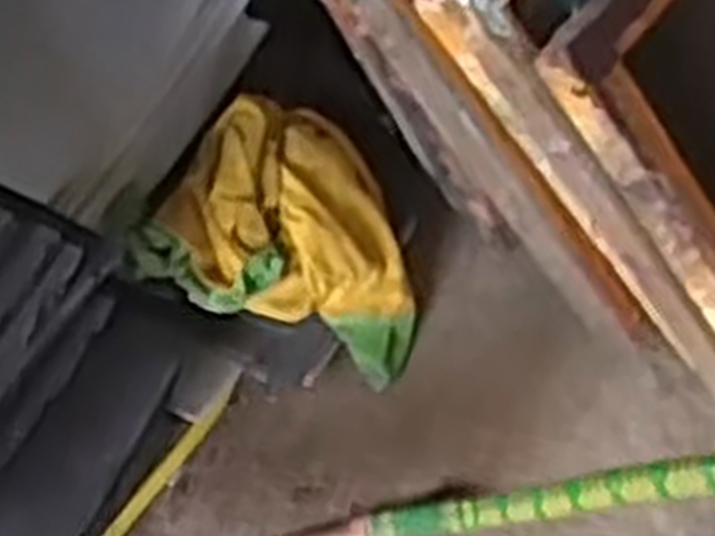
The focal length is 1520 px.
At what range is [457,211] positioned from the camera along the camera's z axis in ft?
4.431

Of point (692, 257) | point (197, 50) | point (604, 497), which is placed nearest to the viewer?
point (604, 497)

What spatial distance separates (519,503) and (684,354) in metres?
0.496

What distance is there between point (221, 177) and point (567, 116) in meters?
0.280

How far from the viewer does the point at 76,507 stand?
1155 millimetres

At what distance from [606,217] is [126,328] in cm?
40.0

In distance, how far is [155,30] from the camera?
51.32 inches

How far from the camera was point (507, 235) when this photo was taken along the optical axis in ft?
4.398

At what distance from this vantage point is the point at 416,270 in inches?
52.83

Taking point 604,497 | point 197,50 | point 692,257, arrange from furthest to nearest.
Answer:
1. point 197,50
2. point 692,257
3. point 604,497

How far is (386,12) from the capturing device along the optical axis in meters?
1.145

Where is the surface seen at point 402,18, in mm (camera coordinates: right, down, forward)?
(33, -183, 1137)

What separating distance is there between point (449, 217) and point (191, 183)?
243mm

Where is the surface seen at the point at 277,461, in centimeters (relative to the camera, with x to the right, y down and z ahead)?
(-6.8, 16.5, 128.6)

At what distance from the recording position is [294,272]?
123.8 cm

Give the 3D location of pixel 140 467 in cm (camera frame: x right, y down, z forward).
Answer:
(-18.3, 16.7, 126.7)

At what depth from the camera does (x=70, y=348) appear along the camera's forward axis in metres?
1.074

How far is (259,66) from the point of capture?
52.53 inches

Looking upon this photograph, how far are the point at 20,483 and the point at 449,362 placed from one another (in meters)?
0.407

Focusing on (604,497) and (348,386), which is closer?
(604,497)

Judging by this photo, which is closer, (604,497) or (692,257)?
(604,497)

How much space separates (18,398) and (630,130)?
481 millimetres
